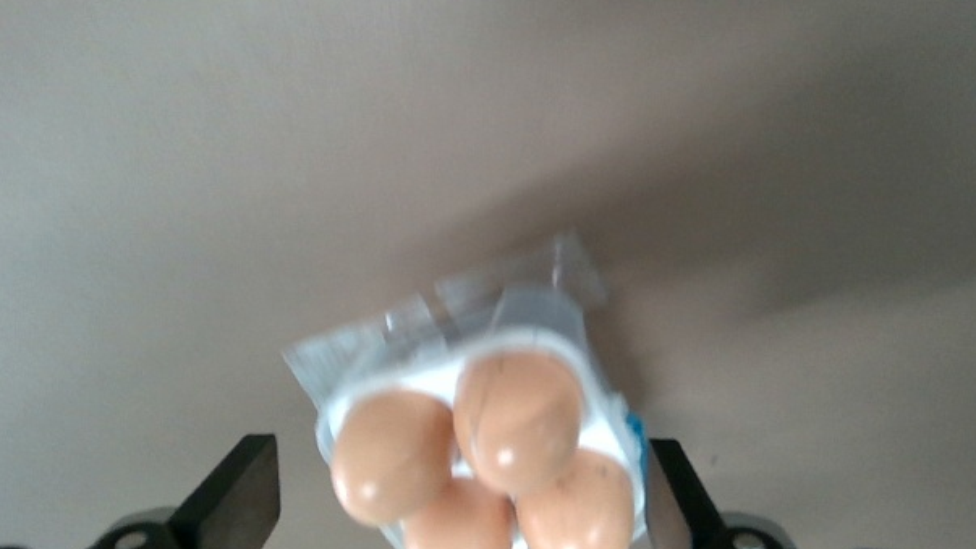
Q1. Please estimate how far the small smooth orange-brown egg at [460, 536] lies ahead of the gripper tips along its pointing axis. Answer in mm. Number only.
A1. 46

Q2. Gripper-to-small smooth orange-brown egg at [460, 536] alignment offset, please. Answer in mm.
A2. left by 6; down by 54

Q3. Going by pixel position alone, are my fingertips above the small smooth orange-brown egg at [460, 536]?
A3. yes

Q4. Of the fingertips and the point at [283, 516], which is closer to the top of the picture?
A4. the fingertips

